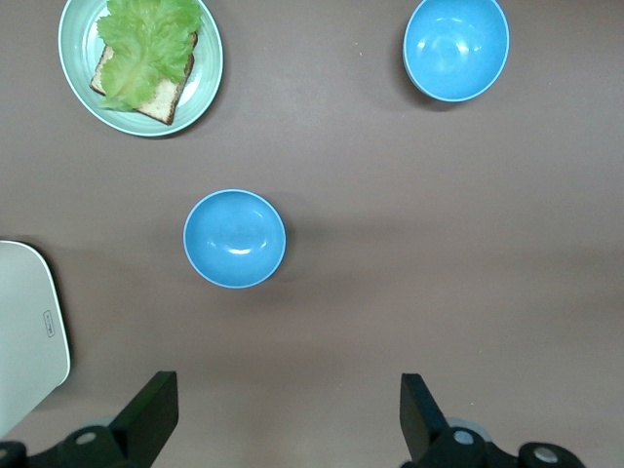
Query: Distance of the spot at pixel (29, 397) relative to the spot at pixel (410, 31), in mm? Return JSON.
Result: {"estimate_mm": 669}
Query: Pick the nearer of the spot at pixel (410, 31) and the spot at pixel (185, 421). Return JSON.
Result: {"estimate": "spot at pixel (410, 31)"}
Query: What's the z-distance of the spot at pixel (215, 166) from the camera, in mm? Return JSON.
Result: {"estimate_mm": 528}
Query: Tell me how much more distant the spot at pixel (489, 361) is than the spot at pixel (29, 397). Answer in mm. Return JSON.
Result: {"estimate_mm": 153}
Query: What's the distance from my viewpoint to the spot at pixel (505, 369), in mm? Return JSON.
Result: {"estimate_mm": 626}
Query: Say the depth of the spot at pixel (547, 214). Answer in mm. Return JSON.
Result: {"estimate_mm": 572}
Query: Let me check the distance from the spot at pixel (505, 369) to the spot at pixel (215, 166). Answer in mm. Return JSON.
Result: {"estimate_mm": 565}
